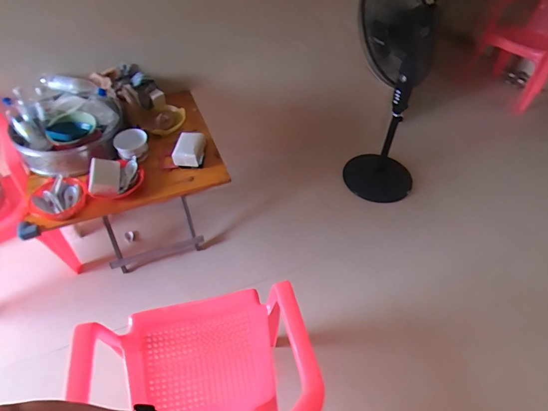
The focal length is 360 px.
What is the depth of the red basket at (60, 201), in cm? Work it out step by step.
Endpoints: (28, 199), (87, 199)
True size ≈ 19.4 cm
Size in pixels = 87 - 28 = 59 px
Depth = focal length · true size / size in pixels = 360 · 19.4 / 59 = 118.4 cm
